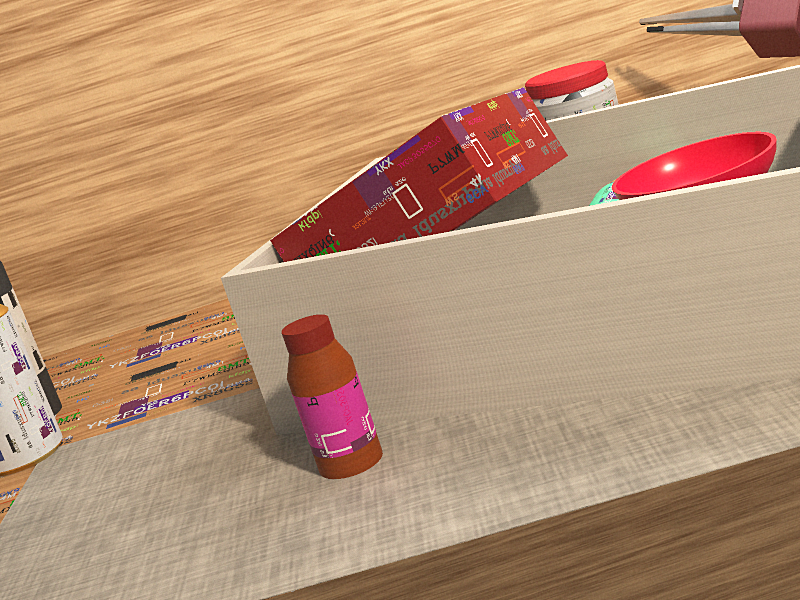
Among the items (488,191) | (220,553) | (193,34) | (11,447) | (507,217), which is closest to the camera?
(220,553)

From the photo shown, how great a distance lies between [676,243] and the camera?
61.7 cm

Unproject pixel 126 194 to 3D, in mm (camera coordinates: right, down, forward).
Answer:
(-307, -118, 1221)

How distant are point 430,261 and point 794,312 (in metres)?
0.214

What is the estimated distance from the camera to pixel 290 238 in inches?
30.25

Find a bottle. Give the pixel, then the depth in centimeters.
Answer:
[330, 399], 65.3 centimeters

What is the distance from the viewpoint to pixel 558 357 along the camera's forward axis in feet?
2.195

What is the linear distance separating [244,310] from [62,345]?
0.599 metres

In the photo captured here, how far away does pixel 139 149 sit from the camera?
1.210 meters

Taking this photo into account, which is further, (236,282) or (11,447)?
(11,447)

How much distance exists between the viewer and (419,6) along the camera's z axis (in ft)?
3.965

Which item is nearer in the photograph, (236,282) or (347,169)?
(236,282)

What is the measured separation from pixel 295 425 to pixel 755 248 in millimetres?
331

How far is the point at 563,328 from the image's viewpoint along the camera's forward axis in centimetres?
66.0

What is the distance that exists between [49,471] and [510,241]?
0.410 meters

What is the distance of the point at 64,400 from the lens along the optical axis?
3.228 ft

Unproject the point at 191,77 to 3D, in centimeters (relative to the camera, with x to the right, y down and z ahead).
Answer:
(-22.9, -24.5, 119.6)

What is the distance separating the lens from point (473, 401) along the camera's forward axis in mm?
701
